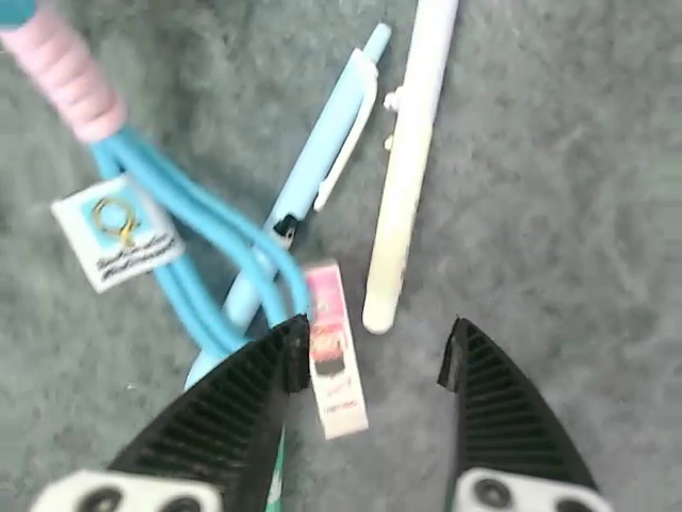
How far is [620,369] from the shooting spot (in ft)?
0.62

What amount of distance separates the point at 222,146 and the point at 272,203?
2.4cm

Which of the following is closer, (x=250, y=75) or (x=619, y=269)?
(x=250, y=75)

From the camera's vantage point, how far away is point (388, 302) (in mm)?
166

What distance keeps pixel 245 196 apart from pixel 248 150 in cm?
1.5

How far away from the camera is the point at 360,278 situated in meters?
0.17

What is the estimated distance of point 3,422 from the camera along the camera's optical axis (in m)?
0.17

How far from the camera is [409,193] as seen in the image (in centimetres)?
15.9

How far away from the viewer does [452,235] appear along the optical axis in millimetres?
173

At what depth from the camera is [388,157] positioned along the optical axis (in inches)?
6.48

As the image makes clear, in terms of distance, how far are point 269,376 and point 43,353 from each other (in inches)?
4.21

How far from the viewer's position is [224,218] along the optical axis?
0.486 feet

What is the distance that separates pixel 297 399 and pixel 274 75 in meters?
0.11

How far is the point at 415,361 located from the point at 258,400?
0.09m

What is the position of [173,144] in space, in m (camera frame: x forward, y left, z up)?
(0.157, 0.058, 0.036)

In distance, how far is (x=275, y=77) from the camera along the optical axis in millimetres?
155

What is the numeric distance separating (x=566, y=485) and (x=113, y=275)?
0.13 m

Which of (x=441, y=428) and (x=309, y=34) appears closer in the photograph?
(x=309, y=34)

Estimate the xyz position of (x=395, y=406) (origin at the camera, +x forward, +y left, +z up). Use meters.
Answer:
(0.183, -0.017, -0.057)

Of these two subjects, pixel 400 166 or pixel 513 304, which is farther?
pixel 513 304

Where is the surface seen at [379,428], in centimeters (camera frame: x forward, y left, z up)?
(18.5, -1.1, -6.6)
